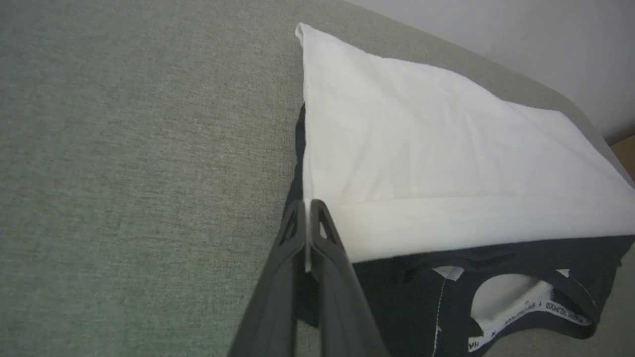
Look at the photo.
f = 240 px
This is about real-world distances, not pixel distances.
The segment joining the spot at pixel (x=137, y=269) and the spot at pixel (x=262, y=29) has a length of 20cm.
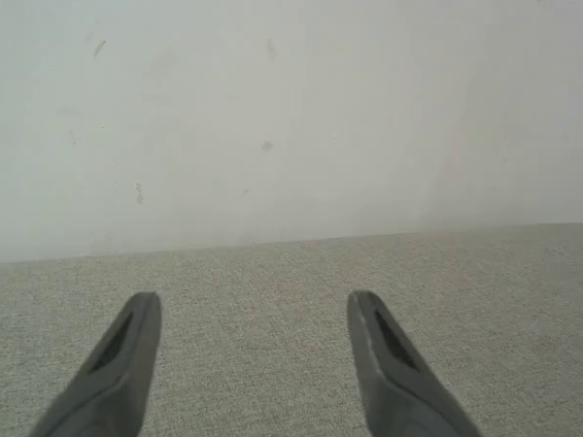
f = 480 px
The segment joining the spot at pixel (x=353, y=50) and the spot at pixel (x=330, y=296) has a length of 26cm.
